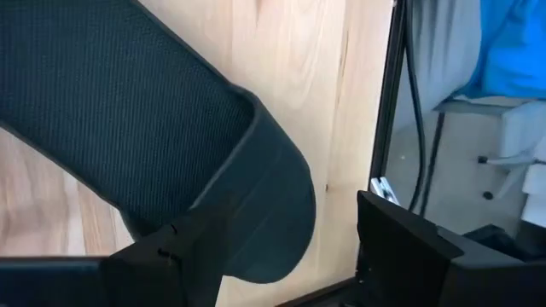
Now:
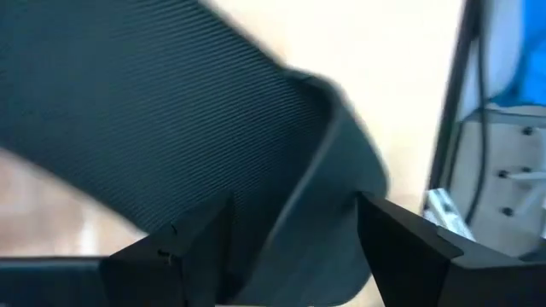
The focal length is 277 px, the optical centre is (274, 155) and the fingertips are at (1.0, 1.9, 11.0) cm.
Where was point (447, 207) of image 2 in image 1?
[385, 192]
